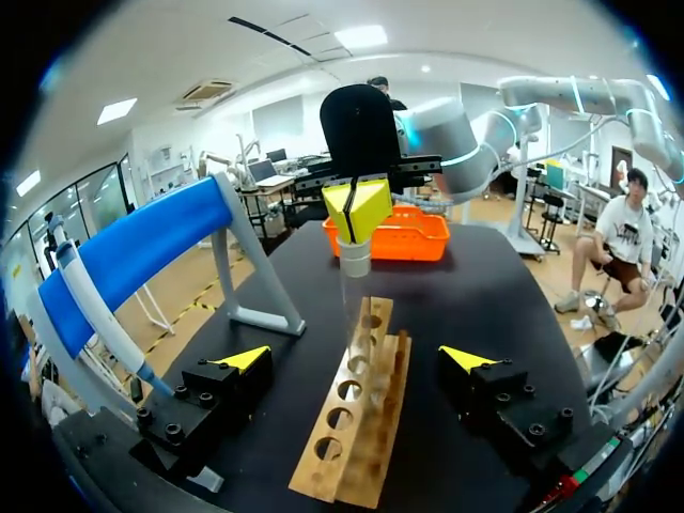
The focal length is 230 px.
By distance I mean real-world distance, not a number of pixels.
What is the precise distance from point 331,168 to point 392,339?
0.241 metres

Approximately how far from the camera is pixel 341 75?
3252mm

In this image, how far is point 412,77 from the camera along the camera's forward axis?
344.7 centimetres

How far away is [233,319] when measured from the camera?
394 mm

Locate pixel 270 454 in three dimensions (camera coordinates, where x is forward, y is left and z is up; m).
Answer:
(0.185, 0.096, -0.220)

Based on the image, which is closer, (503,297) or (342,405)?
(342,405)

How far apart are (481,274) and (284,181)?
199.8cm

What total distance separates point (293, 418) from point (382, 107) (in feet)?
1.137

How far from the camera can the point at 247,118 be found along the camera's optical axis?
15.981ft

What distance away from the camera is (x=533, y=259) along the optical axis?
1.784 m

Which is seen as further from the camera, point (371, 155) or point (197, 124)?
point (197, 124)

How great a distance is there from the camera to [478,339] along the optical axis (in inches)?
12.07

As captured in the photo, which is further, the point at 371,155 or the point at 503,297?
the point at 503,297

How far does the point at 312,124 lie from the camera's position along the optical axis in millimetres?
4682

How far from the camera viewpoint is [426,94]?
3692mm

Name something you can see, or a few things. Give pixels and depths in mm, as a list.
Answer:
- tube [356, 294]: 142 mm
- rack [354, 426]: 151 mm

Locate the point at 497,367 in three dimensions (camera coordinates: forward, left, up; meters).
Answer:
(0.063, -0.052, -0.036)

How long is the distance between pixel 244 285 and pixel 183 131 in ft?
16.975
